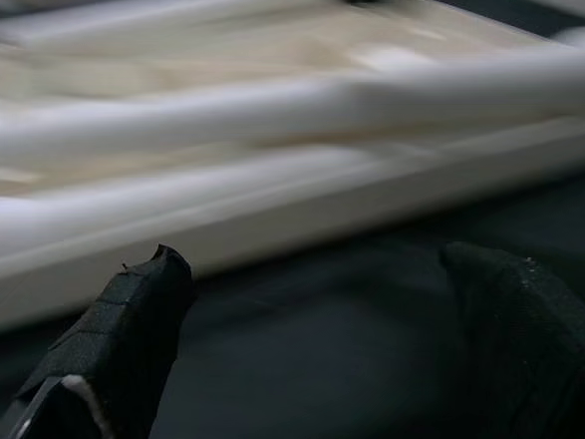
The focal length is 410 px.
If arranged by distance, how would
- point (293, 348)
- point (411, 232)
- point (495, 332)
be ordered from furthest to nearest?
point (411, 232) → point (293, 348) → point (495, 332)

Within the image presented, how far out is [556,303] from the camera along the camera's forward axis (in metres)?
0.07

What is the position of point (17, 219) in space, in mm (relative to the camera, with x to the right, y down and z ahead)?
(-103, 0, 151)

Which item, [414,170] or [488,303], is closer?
[488,303]

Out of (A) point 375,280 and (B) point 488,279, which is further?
(A) point 375,280

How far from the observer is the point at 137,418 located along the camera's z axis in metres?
0.07

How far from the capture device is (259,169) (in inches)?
7.03

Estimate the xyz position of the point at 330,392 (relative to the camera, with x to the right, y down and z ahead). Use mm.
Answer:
(14, 63, 146)

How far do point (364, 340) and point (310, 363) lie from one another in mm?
24

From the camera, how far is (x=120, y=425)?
0.07 meters

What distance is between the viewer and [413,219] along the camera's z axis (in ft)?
0.69

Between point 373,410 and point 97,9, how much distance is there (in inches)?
14.60

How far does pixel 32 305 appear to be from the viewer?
0.498 feet

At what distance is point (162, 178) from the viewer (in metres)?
0.17

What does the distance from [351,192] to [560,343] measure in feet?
0.40

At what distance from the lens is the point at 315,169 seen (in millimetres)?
181

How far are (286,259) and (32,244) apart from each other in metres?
0.10

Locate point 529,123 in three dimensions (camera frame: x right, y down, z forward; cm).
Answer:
(11.9, -4.8, 20.5)

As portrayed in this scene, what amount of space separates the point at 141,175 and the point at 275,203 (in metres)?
0.06

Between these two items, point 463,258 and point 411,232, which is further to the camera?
point 411,232

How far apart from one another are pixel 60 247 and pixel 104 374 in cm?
10.3

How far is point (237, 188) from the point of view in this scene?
6.72 inches

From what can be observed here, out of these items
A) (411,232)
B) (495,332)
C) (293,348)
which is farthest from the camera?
(411,232)
